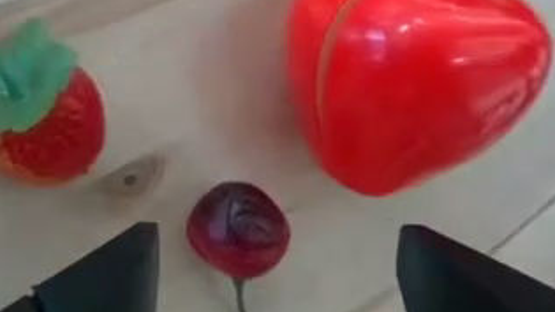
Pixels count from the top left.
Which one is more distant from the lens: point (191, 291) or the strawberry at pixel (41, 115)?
point (191, 291)
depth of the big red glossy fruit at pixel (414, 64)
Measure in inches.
about 5 in
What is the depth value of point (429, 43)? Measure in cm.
about 12 cm
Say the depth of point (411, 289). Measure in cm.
about 10 cm
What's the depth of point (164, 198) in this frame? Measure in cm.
about 14 cm
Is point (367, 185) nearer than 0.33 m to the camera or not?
yes
